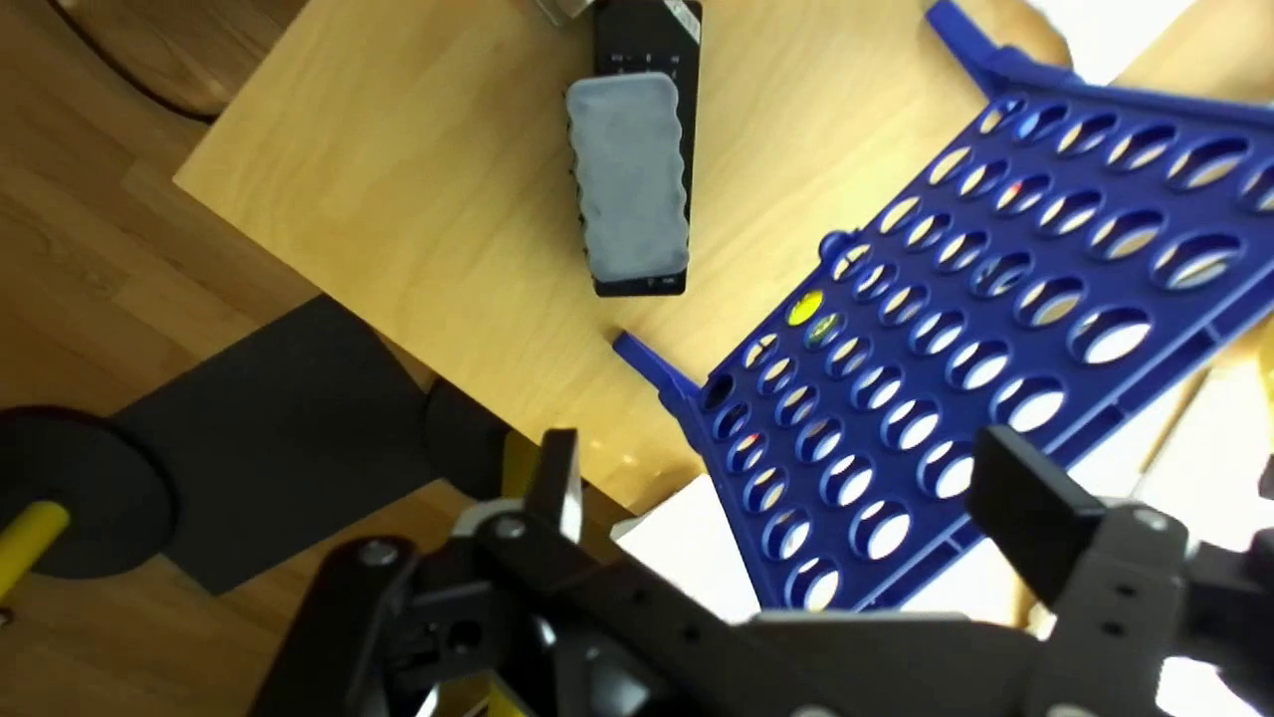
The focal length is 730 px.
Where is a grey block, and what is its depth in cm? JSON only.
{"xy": [621, 106], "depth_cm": 36.3}
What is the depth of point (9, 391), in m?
1.184
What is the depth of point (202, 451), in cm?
128.8
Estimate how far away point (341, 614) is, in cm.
9.4
